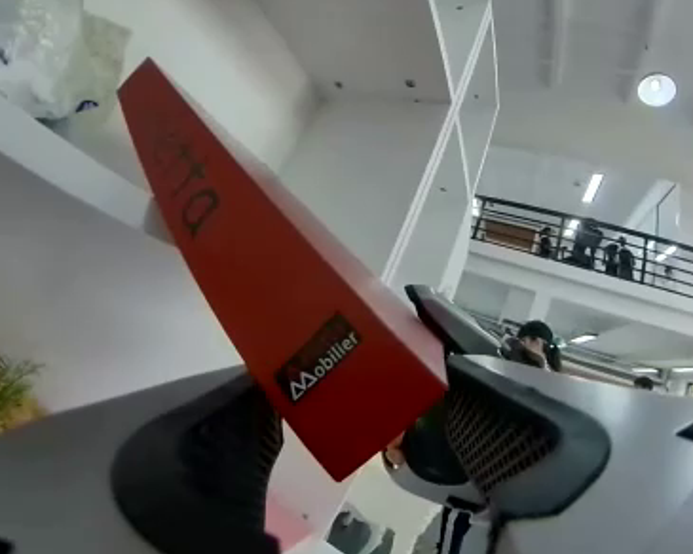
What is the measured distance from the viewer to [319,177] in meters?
0.398

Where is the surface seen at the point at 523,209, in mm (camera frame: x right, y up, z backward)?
(2824, 996, -4006)

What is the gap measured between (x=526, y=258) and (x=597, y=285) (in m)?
1.098

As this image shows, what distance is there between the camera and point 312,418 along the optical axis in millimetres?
75

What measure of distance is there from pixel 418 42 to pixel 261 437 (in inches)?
15.07

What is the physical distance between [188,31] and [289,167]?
243 mm

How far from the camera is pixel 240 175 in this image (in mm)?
91

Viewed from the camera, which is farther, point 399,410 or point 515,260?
point 515,260

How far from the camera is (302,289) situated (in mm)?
80

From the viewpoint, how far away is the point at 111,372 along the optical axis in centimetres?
32.6

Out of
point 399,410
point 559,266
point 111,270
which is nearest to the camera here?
point 399,410

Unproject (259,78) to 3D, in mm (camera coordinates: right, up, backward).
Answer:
(-129, 276, -335)

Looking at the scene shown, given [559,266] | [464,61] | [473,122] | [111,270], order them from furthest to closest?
[559,266] > [473,122] > [464,61] > [111,270]

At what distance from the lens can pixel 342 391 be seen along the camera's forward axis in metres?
0.073

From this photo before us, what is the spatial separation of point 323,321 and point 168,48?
1.178 feet

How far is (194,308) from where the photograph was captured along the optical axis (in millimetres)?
412

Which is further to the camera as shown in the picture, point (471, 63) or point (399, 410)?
point (471, 63)

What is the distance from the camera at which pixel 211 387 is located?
0.236ft

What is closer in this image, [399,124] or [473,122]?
[399,124]

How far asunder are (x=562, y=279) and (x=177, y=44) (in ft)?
15.109

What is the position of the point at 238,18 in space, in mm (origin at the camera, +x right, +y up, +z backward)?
(-148, 329, -266)

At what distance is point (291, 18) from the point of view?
285 mm

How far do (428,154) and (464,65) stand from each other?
0.185 metres
